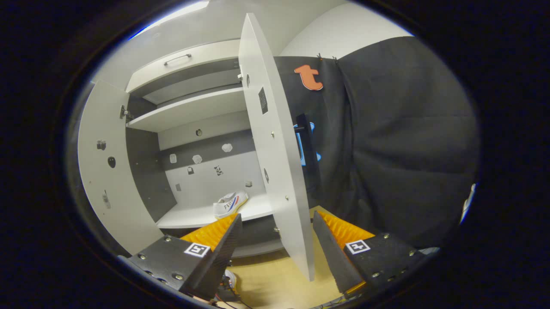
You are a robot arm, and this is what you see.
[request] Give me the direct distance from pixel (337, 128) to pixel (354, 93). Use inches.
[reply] 12.7in
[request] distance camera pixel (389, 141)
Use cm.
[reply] 55.4cm
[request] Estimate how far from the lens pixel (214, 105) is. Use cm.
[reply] 44.9cm
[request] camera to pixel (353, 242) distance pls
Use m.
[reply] 0.068m
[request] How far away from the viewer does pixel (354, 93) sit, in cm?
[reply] 74.0cm
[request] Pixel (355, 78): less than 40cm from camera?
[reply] no
